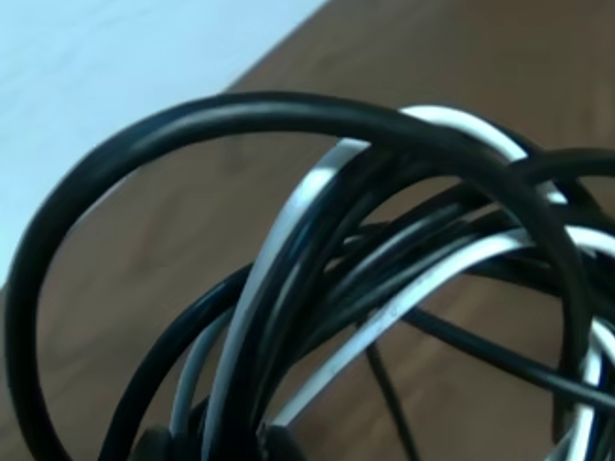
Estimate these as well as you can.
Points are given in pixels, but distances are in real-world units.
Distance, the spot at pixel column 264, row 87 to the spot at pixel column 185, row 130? 59.0 cm
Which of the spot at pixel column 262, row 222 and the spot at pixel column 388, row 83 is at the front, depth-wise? The spot at pixel column 262, row 222 sits closer.
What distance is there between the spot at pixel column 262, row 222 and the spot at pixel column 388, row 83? About 20.5 cm apart.
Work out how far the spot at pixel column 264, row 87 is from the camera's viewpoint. The depth is 65.3 cm.
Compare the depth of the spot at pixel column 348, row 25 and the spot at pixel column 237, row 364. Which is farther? Probably the spot at pixel column 348, row 25.
